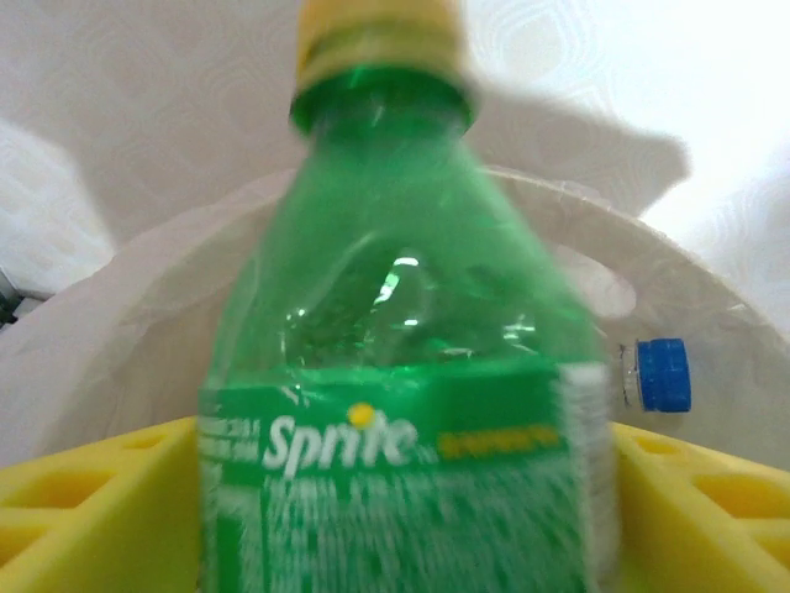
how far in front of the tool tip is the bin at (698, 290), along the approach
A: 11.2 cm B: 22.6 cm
A
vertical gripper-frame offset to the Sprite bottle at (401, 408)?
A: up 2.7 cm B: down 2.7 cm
A
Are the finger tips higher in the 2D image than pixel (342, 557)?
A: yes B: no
A
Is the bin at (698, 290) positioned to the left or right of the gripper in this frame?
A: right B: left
A
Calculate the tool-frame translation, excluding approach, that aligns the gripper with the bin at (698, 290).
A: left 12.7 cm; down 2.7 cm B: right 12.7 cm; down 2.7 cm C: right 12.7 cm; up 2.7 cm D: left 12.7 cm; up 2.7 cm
B
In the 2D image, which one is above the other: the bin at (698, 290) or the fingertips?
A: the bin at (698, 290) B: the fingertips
A
